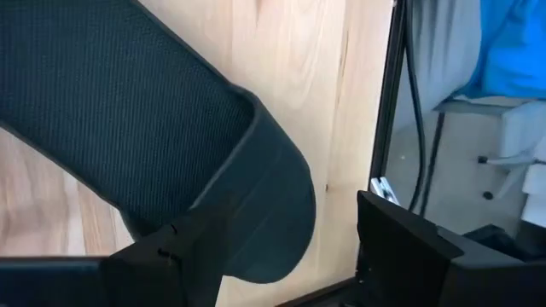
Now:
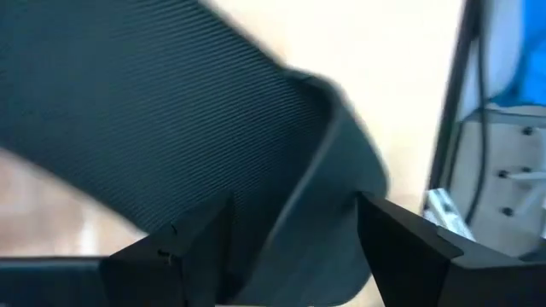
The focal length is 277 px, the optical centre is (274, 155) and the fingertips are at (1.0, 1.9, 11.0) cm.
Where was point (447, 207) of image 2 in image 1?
[385, 192]
